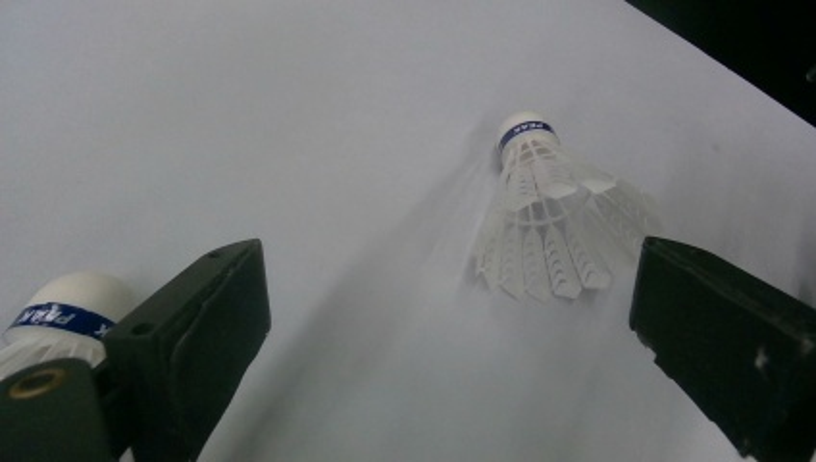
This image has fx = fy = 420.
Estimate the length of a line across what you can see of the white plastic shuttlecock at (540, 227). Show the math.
Physical span ~ 5.8 cm
Edge pixels: (498, 285), (588, 165)
Apparent span = sqrt((588 - 498)**2 + (285 - 165)**2) = 150 px
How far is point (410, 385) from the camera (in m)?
0.145
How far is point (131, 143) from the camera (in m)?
0.158
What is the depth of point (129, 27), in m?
0.181
